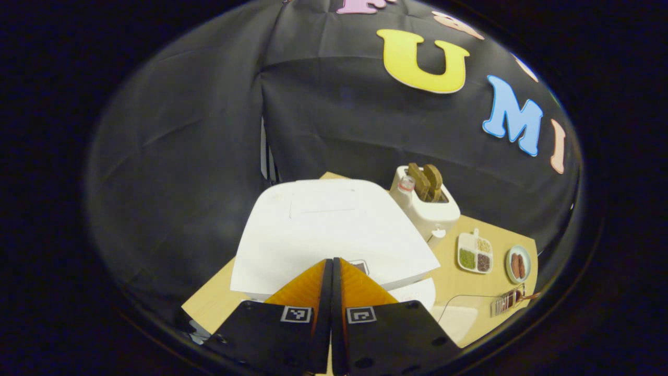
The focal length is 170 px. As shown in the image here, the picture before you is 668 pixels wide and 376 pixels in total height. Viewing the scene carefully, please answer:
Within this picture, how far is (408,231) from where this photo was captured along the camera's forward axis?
0.221 meters

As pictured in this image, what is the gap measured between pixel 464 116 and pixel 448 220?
44.2 centimetres

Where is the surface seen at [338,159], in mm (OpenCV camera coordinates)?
(19, -157, 723)

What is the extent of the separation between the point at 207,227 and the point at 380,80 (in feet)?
3.193

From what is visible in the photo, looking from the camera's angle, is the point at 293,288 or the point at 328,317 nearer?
the point at 328,317

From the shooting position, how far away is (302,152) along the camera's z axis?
0.769 meters

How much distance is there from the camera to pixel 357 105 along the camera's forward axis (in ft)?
1.768

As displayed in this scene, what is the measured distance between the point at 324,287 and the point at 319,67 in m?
0.727

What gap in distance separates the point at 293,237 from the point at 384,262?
0.401 feet

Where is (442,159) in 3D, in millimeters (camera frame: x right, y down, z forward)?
(417, -140, 538)

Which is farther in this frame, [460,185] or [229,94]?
[460,185]

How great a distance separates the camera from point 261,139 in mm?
766

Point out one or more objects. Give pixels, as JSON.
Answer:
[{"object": "button", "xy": [360, 267]}]

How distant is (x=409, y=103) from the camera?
0.465 metres

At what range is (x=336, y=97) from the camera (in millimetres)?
545

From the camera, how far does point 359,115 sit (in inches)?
22.11

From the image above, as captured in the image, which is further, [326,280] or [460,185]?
[460,185]

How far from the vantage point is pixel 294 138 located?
2.406ft
